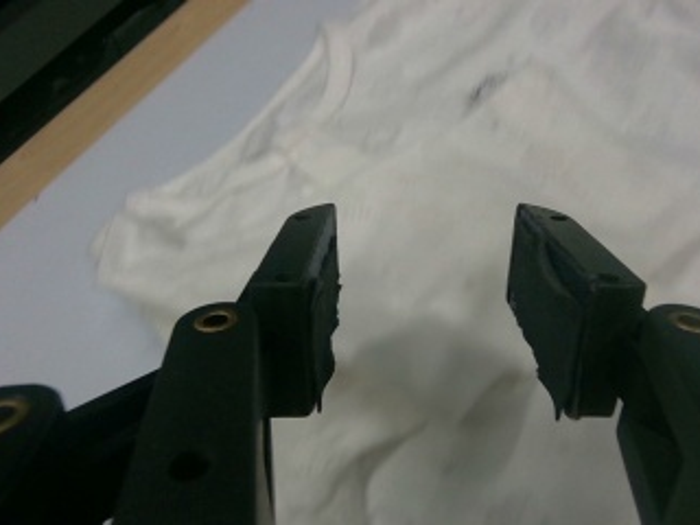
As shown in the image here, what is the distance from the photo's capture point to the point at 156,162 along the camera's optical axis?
0.23 metres

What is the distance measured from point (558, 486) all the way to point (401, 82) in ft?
0.54

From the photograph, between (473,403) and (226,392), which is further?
(473,403)

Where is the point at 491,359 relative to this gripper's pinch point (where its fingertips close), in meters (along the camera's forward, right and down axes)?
(0.019, 0.020, 0.025)

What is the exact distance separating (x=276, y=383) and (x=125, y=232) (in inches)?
6.25

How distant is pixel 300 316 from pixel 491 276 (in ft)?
0.26

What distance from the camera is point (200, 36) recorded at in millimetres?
321

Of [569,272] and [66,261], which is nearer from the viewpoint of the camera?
[569,272]

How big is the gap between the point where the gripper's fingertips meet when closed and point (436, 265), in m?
0.04

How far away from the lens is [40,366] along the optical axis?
191mm

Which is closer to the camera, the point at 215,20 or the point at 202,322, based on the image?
the point at 202,322

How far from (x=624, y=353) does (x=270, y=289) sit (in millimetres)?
58

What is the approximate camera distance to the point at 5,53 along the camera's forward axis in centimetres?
131.7

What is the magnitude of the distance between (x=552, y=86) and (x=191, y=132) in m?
0.17

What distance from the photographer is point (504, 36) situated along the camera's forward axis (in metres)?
0.20

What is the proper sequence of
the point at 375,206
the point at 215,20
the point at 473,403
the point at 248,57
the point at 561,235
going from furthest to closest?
the point at 215,20, the point at 248,57, the point at 375,206, the point at 473,403, the point at 561,235

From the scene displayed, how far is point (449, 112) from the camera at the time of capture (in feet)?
0.60

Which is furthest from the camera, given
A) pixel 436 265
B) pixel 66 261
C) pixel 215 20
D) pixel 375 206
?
pixel 215 20

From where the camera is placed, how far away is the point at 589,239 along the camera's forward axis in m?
0.08

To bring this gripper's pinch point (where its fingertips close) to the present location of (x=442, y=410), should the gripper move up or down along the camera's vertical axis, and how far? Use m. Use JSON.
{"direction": "down", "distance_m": 0.038}

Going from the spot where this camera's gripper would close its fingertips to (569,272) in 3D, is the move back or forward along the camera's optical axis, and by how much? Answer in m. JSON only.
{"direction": "back", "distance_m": 0.032}

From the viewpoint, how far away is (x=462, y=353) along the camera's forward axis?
0.439ft

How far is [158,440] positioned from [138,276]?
0.15 metres

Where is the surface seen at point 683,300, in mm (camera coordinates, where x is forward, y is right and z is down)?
(115, 87, 10)

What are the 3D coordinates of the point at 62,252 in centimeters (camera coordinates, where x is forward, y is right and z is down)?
(22.3, -12.8, -0.4)

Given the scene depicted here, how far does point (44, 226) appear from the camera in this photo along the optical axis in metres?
0.24

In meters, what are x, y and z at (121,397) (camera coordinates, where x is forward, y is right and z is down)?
(0.072, -0.033, 0.020)
